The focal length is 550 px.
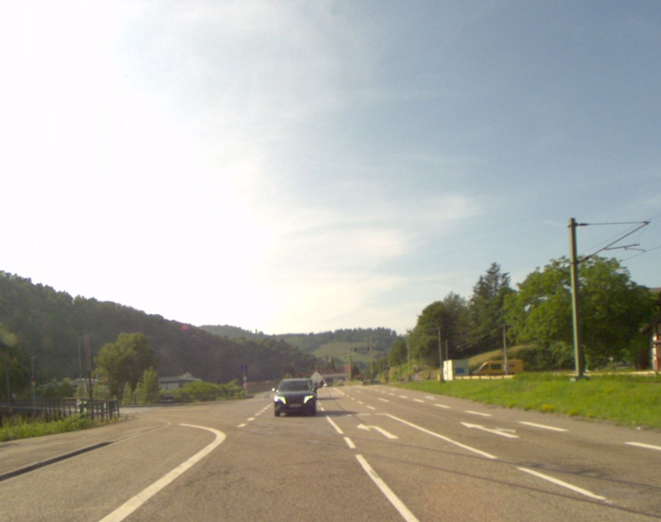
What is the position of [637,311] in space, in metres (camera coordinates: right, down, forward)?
(27.78, 5.18, 53.28)

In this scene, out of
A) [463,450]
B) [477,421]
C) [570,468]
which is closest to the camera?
[570,468]

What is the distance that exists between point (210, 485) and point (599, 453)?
26.3 feet

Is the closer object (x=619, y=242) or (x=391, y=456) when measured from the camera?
(x=391, y=456)

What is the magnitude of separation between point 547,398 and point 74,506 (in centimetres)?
2067

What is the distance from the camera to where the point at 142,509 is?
260 inches

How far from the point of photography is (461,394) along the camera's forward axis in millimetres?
32952

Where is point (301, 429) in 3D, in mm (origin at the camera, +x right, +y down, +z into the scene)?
(-923, 5091, 15979)

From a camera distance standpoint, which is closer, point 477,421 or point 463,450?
point 463,450

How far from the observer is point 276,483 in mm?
8263

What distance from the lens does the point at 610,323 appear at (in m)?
52.7

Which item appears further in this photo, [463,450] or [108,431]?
[108,431]

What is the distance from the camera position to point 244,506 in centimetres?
675

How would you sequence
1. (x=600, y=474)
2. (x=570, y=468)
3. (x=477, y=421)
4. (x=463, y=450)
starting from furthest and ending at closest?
(x=477, y=421) > (x=463, y=450) > (x=570, y=468) > (x=600, y=474)

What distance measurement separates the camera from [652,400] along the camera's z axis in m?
17.5

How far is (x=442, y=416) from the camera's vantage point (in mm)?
20930

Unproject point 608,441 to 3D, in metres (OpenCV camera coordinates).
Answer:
(6.49, 4.27, 12.91)

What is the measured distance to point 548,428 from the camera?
51.9 feet

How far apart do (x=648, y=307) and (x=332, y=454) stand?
5118 centimetres

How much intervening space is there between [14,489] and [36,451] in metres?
5.98

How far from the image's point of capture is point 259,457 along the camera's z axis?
1115cm

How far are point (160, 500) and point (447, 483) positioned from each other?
4.34 meters

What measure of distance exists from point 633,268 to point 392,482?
54.3 meters
